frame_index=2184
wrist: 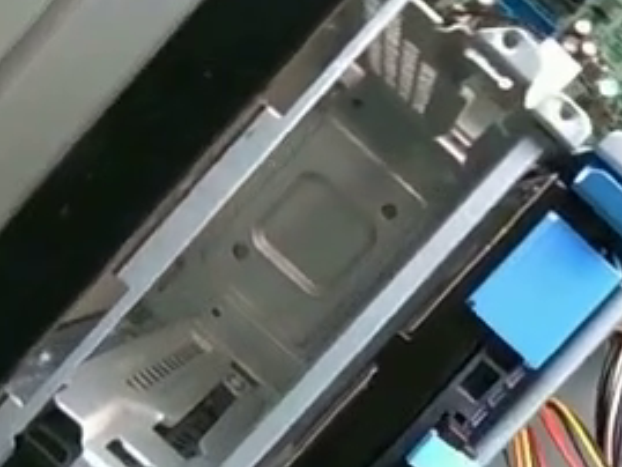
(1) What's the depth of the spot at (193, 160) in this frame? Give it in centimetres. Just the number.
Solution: 17.3
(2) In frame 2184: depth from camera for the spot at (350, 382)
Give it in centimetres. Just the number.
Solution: 19.4
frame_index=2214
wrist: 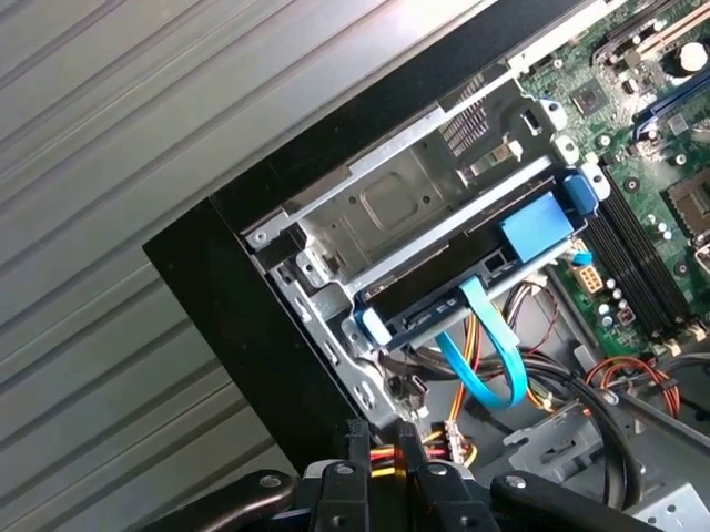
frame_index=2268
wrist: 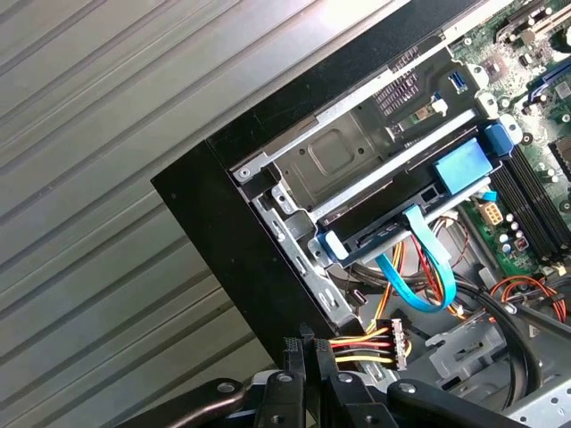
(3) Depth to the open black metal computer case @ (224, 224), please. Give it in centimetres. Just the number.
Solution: 17.8
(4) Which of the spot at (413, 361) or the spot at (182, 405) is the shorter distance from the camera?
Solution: spot at (182, 405)
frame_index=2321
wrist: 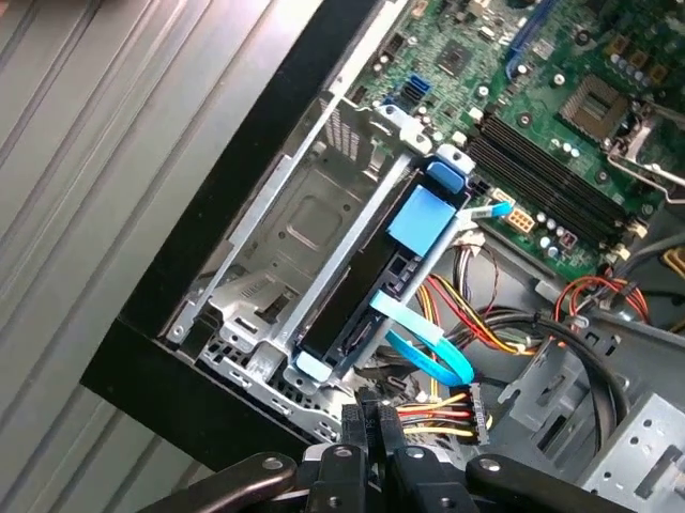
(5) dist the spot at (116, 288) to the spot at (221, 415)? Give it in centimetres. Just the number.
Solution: 22.8
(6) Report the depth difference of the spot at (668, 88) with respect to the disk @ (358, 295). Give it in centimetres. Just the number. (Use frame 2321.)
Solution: 12.0
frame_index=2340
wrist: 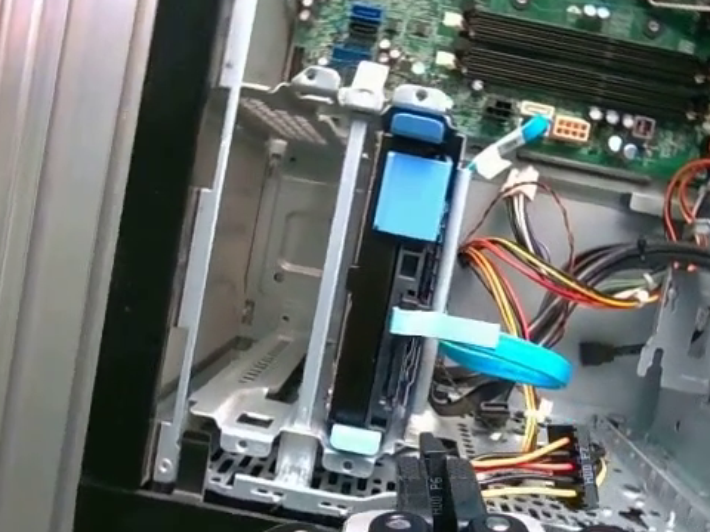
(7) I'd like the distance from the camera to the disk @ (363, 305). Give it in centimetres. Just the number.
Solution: 19.8
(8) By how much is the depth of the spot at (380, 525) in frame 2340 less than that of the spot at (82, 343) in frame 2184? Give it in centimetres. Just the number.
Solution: 7.2
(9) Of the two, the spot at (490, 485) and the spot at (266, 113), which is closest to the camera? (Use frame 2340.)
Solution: spot at (490, 485)
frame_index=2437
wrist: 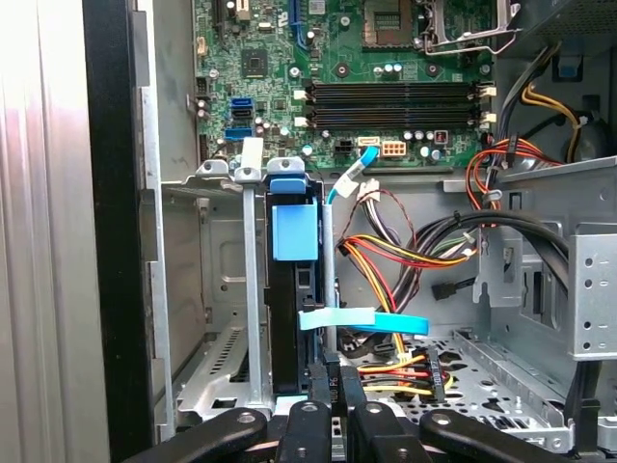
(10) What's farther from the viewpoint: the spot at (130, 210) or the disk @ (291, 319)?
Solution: disk @ (291, 319)
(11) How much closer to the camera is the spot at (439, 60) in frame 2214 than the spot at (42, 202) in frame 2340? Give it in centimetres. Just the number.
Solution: 19.7
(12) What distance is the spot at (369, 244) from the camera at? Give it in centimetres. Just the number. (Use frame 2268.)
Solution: 20.2
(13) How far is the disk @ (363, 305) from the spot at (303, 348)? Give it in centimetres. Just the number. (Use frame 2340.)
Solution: 13.3
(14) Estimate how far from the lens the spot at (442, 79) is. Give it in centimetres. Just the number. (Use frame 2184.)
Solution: 23.9
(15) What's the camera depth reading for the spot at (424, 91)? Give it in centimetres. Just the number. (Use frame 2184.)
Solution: 27.5
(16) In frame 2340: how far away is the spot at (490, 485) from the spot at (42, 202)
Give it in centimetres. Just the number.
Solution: 32.1
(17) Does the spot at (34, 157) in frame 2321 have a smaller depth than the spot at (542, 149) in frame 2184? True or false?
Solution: False
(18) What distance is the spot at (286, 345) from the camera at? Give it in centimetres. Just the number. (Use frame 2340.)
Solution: 33.2
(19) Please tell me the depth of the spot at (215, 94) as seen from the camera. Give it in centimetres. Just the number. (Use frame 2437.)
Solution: 31.1
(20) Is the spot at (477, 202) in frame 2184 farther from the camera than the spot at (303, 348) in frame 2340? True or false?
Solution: False
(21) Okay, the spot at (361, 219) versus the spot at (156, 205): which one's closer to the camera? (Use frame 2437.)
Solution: spot at (156, 205)
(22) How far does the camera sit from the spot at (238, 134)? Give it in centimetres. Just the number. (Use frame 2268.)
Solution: 17.4
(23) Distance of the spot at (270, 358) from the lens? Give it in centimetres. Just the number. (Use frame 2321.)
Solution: 20.1
